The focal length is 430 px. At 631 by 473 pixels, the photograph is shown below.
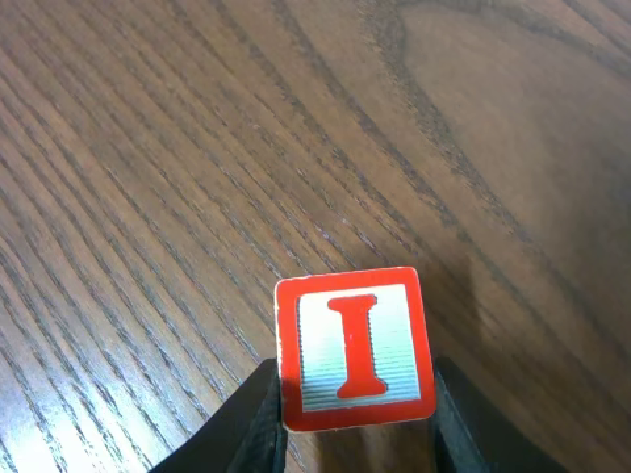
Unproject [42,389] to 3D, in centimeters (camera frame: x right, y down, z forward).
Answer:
(-7.0, 3.9, 11.5)

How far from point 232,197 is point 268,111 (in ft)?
0.098

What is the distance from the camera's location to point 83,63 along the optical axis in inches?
5.67

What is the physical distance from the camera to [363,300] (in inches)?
3.45

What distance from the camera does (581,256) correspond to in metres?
0.111

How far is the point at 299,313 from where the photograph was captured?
8.8 cm

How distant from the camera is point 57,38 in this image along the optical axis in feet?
0.485

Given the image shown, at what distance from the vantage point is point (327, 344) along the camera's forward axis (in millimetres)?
86

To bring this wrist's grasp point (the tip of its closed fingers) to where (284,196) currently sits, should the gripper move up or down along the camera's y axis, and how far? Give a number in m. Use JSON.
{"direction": "up", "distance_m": 0.046}

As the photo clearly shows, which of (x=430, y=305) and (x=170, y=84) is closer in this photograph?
(x=430, y=305)

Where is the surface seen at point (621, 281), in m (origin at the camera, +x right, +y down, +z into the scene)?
(0.083, 0.012, 0.108)

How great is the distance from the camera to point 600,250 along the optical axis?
11.1cm

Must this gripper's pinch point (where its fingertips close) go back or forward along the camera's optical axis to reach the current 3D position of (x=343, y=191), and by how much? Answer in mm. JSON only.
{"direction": "forward", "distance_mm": 28}

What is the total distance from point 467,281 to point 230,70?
0.098m

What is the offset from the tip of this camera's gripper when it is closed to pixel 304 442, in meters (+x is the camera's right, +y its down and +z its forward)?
(-0.010, 0.016, 0.011)

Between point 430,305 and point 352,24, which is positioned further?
point 352,24

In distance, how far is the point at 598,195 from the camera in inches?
4.55

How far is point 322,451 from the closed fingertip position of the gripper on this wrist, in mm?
21

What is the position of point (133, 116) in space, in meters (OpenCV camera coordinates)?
(-0.056, -0.037, 0.136)

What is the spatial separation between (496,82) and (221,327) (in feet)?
0.360

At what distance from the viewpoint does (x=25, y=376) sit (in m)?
0.116

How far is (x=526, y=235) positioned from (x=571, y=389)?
0.135 ft

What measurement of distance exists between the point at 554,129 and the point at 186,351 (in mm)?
123
